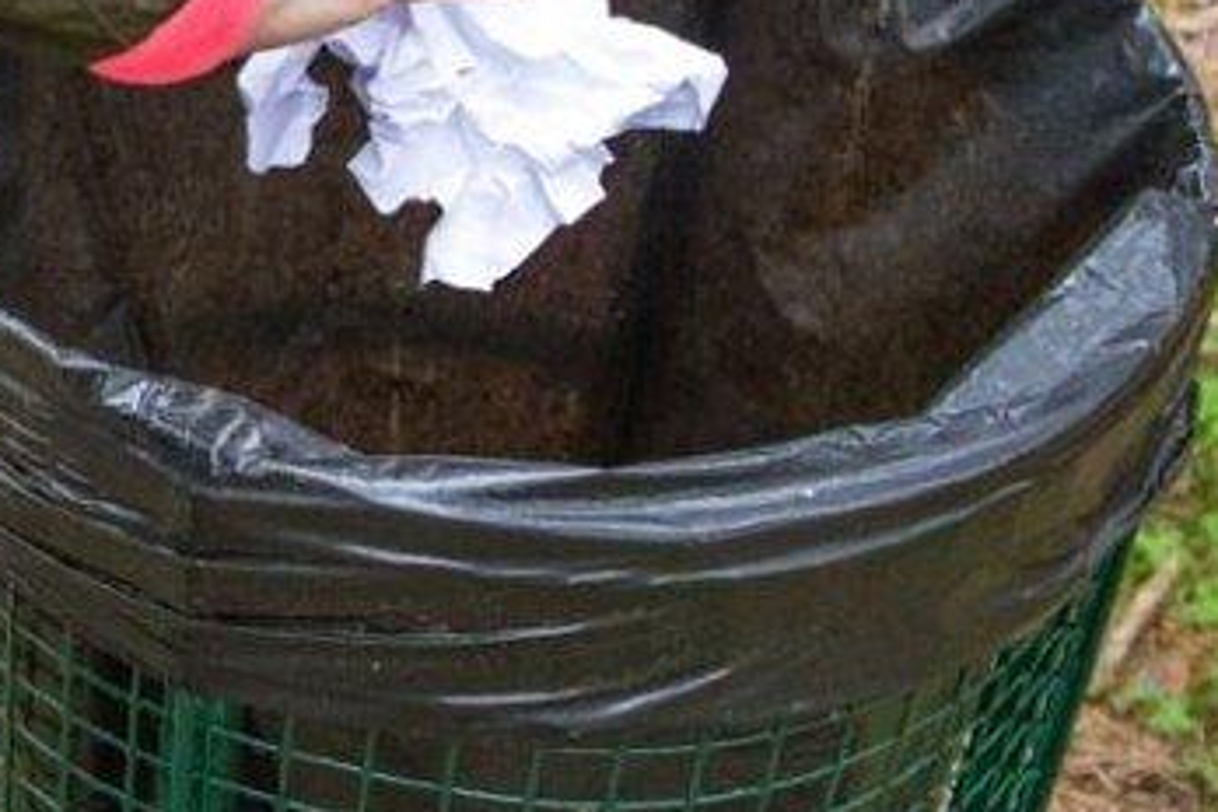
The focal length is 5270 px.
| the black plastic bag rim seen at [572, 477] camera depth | 1.6 m |
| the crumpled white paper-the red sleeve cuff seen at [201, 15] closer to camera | the red sleeve cuff |
